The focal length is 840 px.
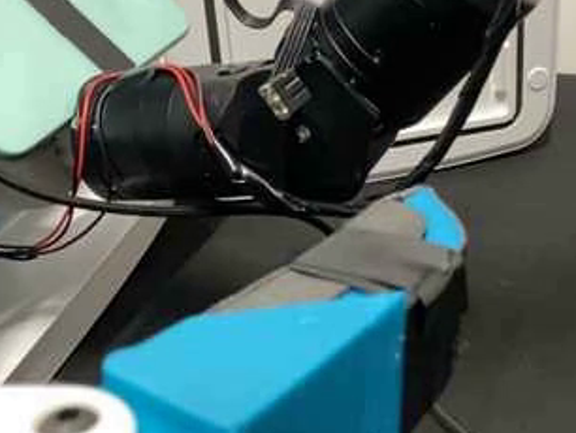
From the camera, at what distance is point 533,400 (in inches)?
14.54

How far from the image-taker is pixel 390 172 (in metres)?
0.57

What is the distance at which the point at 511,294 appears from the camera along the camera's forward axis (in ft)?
1.44

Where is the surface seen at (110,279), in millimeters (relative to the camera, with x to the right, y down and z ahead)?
(-97, 34, 466)

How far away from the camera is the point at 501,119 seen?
1.875 feet

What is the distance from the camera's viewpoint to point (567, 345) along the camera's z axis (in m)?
0.40

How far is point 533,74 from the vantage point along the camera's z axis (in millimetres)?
561

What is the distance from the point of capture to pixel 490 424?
1.177ft

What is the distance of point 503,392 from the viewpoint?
0.38 meters

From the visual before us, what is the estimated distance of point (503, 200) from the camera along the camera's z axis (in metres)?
0.53
